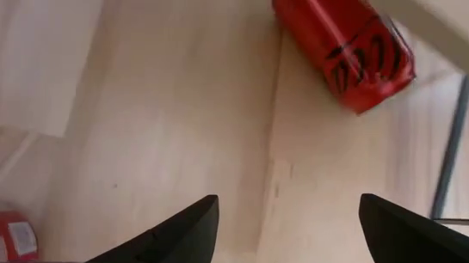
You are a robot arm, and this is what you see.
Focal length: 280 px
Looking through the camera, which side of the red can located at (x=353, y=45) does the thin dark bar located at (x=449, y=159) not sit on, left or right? Left.
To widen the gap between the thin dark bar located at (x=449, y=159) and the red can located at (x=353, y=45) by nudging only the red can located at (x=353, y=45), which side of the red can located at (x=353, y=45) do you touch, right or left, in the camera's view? Right.
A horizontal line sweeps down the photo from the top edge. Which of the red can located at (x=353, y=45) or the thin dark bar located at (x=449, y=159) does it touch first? The red can.
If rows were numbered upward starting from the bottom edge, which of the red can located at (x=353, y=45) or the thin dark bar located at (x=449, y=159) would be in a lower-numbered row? The thin dark bar.
